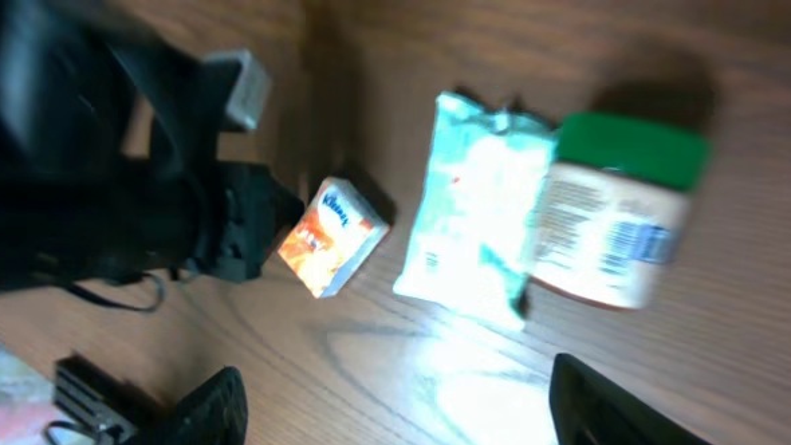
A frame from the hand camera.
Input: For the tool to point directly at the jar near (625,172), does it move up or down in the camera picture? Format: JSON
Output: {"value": "up"}
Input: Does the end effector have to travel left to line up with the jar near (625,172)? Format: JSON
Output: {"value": false}
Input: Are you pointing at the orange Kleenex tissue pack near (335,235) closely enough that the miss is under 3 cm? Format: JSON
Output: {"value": false}
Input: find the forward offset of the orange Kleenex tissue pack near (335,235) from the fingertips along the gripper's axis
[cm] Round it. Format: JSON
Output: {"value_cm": 20}
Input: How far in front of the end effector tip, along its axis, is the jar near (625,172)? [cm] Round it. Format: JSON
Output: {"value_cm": 11}
